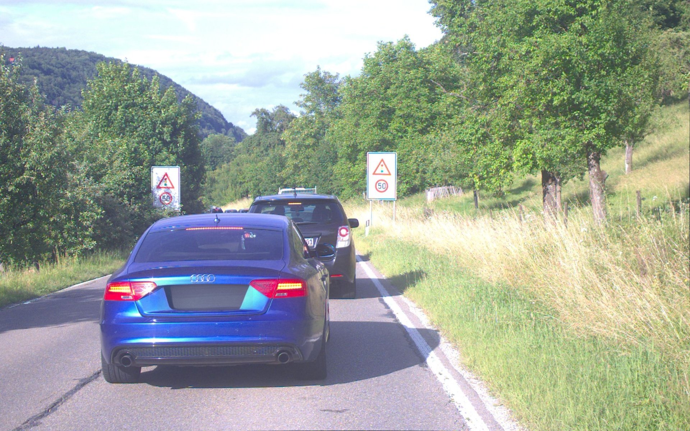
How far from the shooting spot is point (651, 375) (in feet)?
27.9

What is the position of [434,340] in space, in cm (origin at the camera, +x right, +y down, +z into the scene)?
(99, 138, 1318)

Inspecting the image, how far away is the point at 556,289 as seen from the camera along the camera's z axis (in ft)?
46.8

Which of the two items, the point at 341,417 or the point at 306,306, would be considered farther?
the point at 306,306

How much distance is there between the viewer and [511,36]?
85.9 ft

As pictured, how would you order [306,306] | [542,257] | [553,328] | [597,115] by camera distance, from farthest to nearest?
[597,115], [542,257], [553,328], [306,306]

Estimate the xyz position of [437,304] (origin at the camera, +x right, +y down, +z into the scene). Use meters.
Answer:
(1.27, 1.25, 16.53)

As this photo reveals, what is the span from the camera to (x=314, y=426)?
824 centimetres

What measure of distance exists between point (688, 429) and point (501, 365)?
9.76 ft

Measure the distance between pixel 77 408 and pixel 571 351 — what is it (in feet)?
14.2

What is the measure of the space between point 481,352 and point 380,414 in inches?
113

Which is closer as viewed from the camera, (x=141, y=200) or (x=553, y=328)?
(x=553, y=328)

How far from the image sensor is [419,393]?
958 cm

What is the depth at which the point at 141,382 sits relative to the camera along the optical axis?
996 centimetres

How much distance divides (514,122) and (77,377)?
2024 cm

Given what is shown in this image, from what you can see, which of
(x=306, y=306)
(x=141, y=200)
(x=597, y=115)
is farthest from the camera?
(x=141, y=200)

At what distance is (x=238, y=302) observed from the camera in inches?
367

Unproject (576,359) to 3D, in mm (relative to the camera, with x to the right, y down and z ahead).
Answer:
(1916, 1209, 10074)

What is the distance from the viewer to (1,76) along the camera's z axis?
103 feet

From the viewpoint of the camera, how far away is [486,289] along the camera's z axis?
16126 millimetres

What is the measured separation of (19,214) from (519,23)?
13672 millimetres

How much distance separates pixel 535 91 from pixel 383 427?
16935mm

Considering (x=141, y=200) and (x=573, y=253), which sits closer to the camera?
(x=573, y=253)
